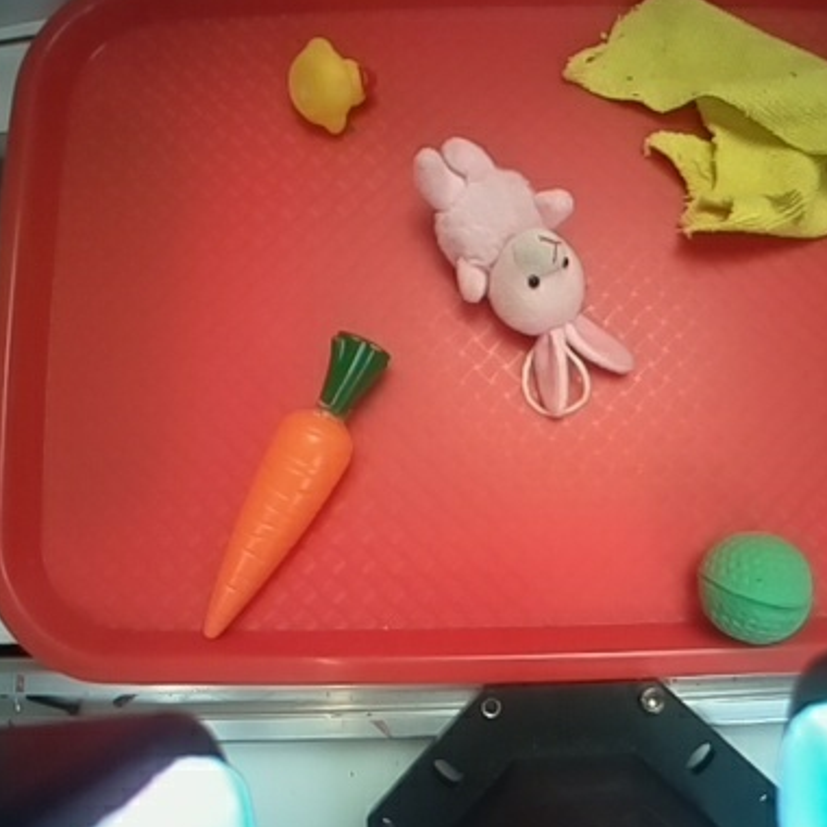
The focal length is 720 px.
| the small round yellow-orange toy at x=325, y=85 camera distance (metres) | 0.281 |
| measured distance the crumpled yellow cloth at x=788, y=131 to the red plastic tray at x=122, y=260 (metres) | 0.285 |
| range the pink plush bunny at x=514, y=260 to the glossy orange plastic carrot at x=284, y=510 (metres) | 0.127 |
